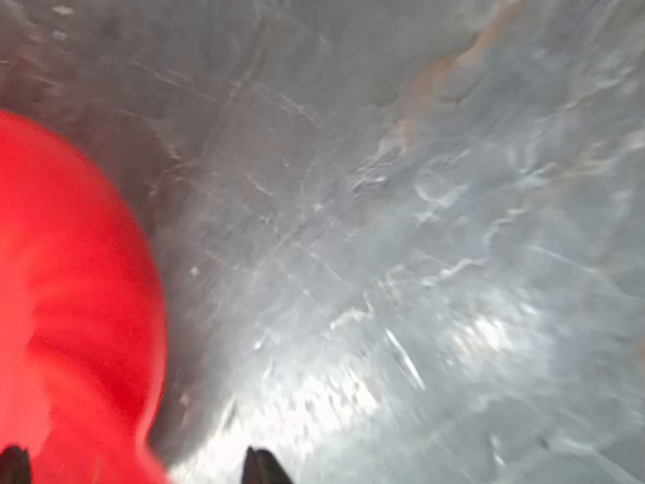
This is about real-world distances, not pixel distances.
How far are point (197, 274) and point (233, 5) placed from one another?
0.260 ft

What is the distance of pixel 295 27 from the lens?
0.500 feet

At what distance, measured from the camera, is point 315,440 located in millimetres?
183

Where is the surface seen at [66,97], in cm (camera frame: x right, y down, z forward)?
(-8.0, -4.3, 14.9)

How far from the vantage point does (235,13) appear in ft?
0.490

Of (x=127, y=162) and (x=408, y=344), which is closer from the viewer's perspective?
(x=127, y=162)

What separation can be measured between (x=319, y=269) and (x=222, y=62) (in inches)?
2.61

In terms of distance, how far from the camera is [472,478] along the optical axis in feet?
0.622

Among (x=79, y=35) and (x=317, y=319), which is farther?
(x=317, y=319)

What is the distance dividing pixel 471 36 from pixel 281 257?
7.8 centimetres

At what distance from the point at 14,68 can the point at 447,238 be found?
0.465 ft

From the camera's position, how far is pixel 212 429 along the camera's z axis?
7.08 inches

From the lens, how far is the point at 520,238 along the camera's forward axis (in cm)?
17.3

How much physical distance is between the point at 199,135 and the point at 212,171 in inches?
0.45

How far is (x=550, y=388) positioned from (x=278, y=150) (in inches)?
3.89

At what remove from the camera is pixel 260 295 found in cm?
17.0

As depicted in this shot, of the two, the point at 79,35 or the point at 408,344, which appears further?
the point at 408,344

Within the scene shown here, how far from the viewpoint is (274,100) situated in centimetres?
15.7

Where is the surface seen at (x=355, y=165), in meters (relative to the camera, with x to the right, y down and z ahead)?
(0.008, -0.021, 0.164)

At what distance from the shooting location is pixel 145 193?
0.159 m

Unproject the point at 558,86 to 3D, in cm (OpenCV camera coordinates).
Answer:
(5.9, -4.0, 16.4)
